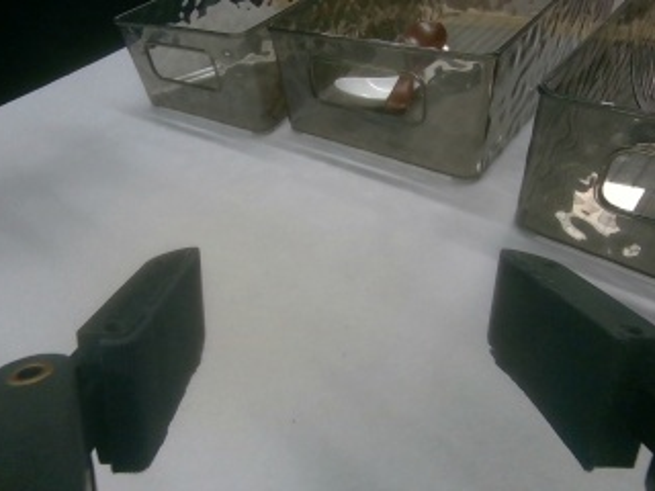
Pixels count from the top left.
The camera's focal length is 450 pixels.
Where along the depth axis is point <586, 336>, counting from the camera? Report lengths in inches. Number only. 2.8
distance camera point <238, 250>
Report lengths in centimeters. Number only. 25.3
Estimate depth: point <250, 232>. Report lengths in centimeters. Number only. 26.3
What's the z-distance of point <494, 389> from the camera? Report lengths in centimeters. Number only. 17.8
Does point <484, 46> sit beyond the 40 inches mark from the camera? no
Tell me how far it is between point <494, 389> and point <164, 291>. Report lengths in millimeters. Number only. 148
